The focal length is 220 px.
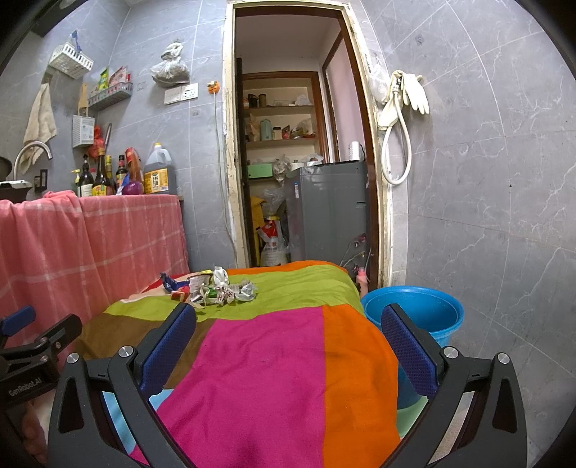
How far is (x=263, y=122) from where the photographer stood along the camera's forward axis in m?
2.070

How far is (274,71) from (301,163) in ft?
3.693

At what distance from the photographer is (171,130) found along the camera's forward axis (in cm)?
82.3

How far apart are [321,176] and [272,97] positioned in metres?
1.432

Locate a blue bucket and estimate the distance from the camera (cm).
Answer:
[414,311], 54.5 cm

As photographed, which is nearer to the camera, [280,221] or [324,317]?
[324,317]

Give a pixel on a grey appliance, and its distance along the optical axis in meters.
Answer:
[328, 208], 1.357 meters

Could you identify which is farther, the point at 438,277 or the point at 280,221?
the point at 280,221

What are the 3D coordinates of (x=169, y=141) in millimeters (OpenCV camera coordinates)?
(-530, -447, 831)

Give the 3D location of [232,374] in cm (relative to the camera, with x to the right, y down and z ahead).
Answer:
(-6.2, 15.4, 21.6)

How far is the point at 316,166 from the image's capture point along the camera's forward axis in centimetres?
130.0

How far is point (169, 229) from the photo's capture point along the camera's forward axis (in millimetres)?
705

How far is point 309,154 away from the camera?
2.238 metres

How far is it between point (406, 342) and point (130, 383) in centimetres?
10.5

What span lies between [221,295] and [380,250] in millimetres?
923

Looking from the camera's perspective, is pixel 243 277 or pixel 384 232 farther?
pixel 384 232

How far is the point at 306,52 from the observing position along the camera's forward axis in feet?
5.843

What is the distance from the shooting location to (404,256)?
3.442ft

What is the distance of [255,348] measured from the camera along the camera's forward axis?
26.0 cm
